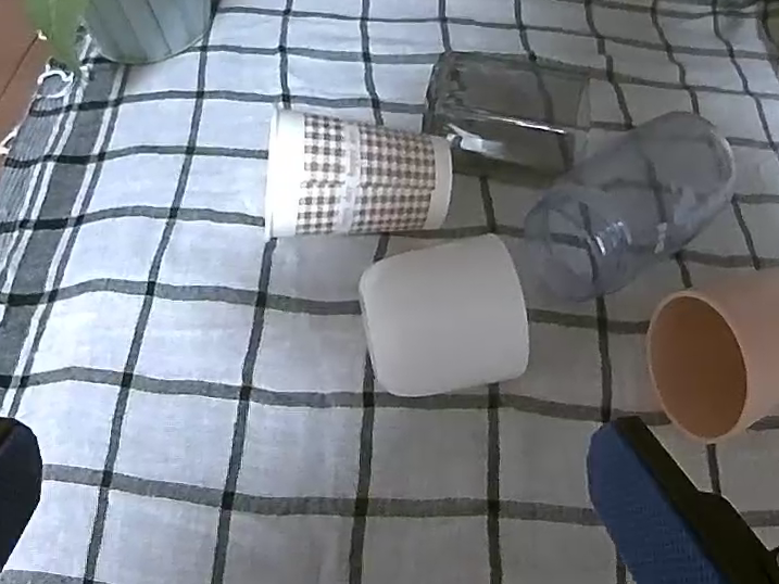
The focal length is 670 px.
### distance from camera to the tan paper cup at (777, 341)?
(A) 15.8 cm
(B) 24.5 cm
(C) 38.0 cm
(B)

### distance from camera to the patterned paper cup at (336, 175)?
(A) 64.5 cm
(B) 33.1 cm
(B)

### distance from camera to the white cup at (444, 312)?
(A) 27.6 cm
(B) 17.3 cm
(A)

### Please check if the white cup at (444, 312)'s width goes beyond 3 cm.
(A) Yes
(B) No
(A)

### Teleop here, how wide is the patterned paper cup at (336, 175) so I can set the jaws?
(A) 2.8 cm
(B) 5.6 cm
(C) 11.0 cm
(B)

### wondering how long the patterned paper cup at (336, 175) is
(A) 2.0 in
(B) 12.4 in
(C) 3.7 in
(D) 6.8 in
(C)

